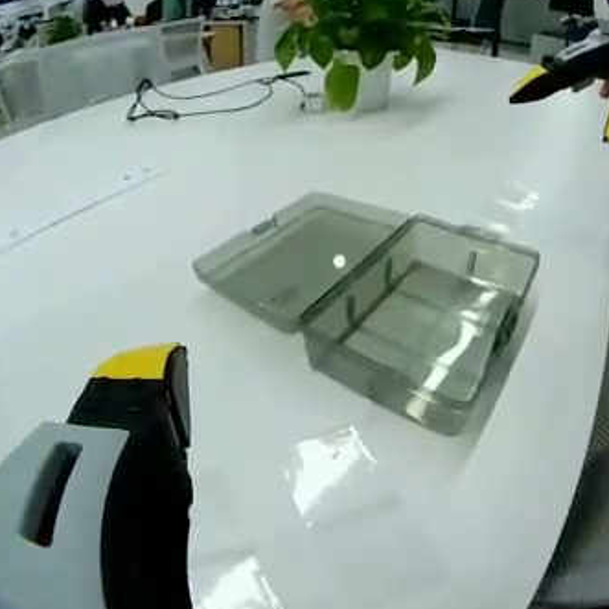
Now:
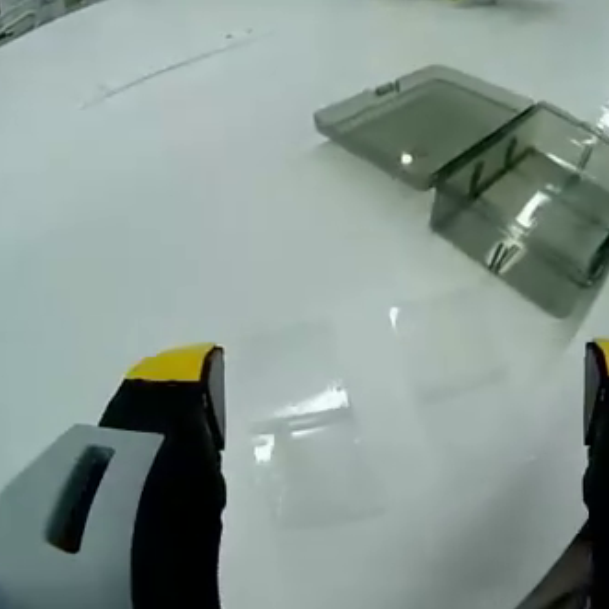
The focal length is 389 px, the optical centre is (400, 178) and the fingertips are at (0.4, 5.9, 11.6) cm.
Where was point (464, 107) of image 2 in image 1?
[342, 233]
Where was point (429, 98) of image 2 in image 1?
[308, 228]
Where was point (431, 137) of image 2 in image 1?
[305, 273]
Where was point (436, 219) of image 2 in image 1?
[315, 358]
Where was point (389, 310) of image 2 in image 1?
[280, 457]
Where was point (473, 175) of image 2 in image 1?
[347, 308]
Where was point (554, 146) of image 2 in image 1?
[438, 255]
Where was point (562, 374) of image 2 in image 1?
[461, 493]
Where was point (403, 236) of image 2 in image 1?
[286, 379]
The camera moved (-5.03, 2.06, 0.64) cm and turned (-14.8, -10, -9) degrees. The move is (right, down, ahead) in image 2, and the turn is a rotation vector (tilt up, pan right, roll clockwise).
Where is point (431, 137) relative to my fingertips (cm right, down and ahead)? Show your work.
Same point in image 1: (305, 273)
Lens distortion: too large to triangulate
Estimated depth ≈ 29.7 cm
Right of the camera = (x − centre x) × depth / focal length = (431 − 400) × 29.7 / 389 = 2.4 cm
Down from the camera = (y − centre y) × depth / focal length = (137 − 178) × 29.7 / 389 = -3.1 cm
Offset = (right, down, depth) − fingertips = (2.4, -3.1, 29.7) − (0.4, 5.9, 11.6) = (2.0, -9.0, 18.1) cm
Between the fingers? no
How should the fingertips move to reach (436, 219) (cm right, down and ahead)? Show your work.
Same point in image 1: (315, 358)
Lens distortion: too large to triangulate
Estimated depth ≈ 25.0 cm
Right of the camera = (x − centre x) × depth / focal length = (436 − 400) × 25.0 / 389 = 2.3 cm
Down from the camera = (y − centre y) × depth / focal length = (219 − 178) × 25.0 / 389 = 2.6 cm
Offset = (right, down, depth) − fingertips = (2.3, 2.6, 25.0) − (0.4, 5.9, 11.6) = (1.9, -3.3, 13.4) cm
Between the fingers? no
